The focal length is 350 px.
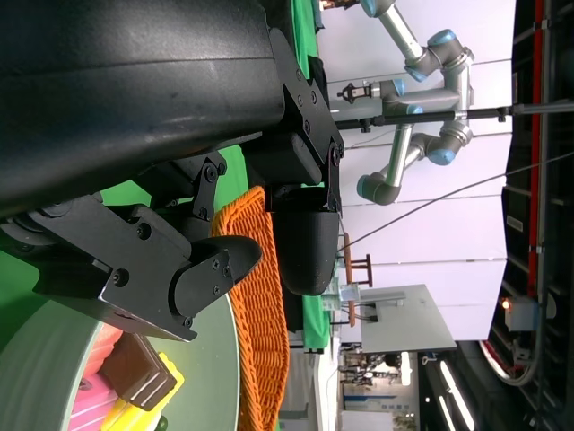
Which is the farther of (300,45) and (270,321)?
(300,45)

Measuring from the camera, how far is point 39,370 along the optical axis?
14.8 cm

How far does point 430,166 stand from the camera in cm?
202.8

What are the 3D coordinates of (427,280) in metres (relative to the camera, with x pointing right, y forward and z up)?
(0.845, 2.203, -0.405)

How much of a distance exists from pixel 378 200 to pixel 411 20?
955 mm

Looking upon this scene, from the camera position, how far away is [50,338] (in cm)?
15.9

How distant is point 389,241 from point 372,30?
1190 mm

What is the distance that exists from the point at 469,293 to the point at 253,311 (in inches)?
82.00

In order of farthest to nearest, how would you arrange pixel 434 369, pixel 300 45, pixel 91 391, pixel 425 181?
1. pixel 434 369
2. pixel 425 181
3. pixel 300 45
4. pixel 91 391

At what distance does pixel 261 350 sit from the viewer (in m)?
0.545

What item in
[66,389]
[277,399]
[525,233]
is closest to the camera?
[66,389]

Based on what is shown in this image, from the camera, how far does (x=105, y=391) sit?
21.7cm

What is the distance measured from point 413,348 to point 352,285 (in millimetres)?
453

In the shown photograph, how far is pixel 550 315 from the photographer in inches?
167.95

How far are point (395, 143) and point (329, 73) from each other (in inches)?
26.57

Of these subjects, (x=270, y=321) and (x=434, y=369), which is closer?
(x=270, y=321)

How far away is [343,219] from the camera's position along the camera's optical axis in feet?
7.332

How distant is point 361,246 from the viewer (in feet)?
7.260

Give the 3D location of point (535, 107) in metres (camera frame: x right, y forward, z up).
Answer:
(0.630, 0.899, 0.282)

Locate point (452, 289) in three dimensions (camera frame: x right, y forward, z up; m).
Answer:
(1.011, 2.213, -0.465)

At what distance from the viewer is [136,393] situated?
221 millimetres

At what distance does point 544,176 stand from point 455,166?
2.778 meters
